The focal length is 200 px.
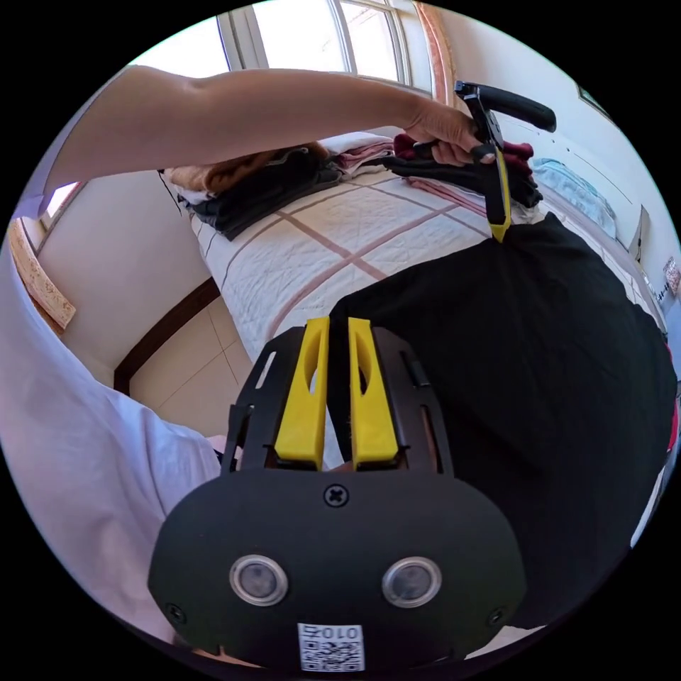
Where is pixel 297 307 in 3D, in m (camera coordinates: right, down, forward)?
(-0.049, -0.044, 0.219)

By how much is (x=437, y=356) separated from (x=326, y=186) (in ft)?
1.517

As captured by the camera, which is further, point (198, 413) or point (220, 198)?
point (198, 413)

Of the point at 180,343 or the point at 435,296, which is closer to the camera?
the point at 435,296

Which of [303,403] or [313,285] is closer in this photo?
[303,403]

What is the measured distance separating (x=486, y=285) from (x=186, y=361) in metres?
1.414

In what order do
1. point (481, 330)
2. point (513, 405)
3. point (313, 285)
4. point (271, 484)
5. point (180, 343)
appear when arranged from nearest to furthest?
1. point (271, 484)
2. point (513, 405)
3. point (481, 330)
4. point (313, 285)
5. point (180, 343)

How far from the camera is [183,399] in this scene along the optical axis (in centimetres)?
88.7

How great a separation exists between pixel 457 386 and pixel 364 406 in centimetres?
10.8

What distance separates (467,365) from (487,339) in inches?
1.45

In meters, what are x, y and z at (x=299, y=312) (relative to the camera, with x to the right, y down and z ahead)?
(-0.045, -0.037, 0.216)

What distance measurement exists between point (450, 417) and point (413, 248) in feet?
0.679

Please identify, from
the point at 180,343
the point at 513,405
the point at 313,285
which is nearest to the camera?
the point at 513,405

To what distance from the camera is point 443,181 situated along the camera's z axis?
30.4 centimetres

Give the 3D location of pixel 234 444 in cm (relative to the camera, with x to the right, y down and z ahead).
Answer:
(-3.9, 3.6, 6.2)

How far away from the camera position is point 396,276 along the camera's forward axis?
19.8cm

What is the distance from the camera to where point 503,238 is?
0.208 m

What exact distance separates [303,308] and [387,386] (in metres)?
0.159

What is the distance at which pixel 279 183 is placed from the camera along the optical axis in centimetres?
31.8

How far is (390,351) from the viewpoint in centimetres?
9.6

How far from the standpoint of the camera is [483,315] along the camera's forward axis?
0.166m

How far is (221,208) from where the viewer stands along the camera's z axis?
0.897 ft

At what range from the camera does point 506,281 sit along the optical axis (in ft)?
0.589
